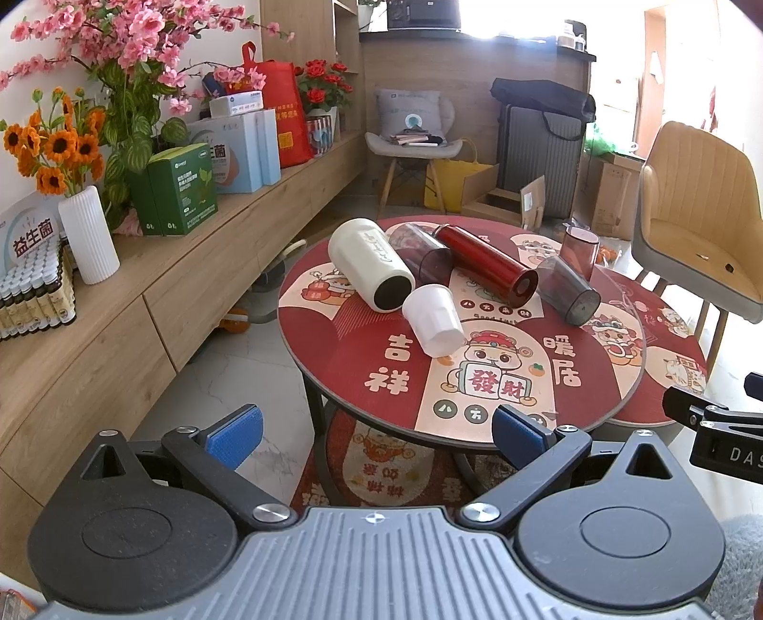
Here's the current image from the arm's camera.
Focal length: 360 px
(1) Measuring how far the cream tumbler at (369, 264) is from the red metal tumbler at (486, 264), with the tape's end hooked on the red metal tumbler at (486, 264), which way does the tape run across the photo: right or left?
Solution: left
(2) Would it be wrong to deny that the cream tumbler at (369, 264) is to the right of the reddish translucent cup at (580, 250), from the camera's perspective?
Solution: no
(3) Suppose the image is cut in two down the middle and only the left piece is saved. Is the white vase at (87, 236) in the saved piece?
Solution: yes
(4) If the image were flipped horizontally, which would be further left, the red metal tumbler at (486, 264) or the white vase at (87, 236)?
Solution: the red metal tumbler
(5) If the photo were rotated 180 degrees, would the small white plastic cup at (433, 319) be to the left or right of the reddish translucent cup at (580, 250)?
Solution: right
